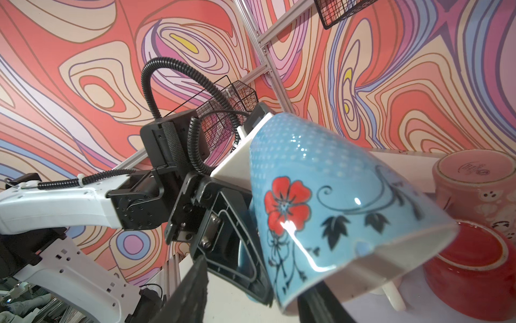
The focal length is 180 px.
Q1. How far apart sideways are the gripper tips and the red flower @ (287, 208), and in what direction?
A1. 0.019 metres right.

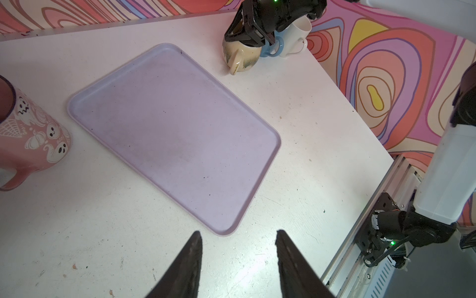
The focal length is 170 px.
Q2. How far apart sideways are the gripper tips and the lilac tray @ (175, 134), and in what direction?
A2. 0.131 metres left.

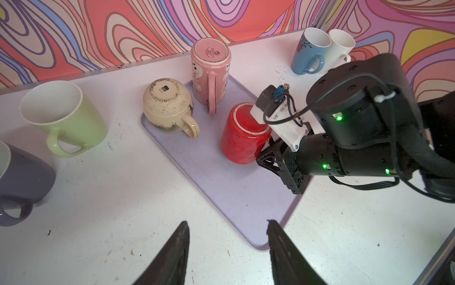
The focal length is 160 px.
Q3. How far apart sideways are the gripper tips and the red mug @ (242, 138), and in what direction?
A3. 0.026 metres right.

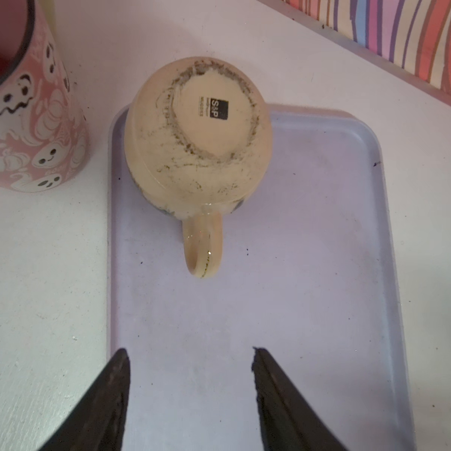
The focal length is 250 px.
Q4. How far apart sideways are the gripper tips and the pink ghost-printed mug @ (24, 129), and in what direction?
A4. 0.080 metres left.

